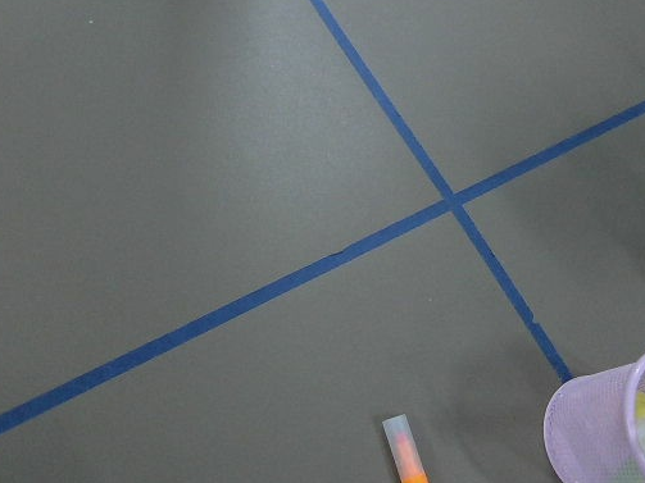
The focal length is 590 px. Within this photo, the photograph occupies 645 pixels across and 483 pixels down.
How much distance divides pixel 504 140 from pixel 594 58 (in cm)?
13.3

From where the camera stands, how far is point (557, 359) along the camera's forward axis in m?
0.408

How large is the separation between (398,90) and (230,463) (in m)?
0.299

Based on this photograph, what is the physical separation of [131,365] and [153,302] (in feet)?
0.133

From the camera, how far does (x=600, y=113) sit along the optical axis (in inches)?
19.36

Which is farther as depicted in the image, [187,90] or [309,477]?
[187,90]

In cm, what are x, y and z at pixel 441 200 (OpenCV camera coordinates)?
(8.9, -3.1, 44.0)

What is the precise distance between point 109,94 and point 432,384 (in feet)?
0.996

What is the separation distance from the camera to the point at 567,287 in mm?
428

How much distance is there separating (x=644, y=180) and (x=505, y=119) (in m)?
0.124

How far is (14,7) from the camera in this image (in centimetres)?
44.6

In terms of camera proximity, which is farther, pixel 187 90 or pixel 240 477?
pixel 187 90

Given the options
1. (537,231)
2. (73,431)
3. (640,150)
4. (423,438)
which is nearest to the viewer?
(73,431)

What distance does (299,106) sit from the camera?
0.451 metres

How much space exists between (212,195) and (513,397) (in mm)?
246

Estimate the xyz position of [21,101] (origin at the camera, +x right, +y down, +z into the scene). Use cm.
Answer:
(-20.8, -9.7, 42.0)

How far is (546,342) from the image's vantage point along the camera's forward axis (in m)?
0.411

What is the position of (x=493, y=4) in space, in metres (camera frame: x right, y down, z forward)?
(0.151, -0.211, 0.518)

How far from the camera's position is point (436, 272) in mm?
418

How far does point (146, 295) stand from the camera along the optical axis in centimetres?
38.5

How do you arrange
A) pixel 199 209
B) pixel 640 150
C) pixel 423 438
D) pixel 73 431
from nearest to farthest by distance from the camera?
pixel 73 431, pixel 423 438, pixel 199 209, pixel 640 150

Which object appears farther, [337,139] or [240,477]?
[337,139]

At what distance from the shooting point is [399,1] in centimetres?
50.3
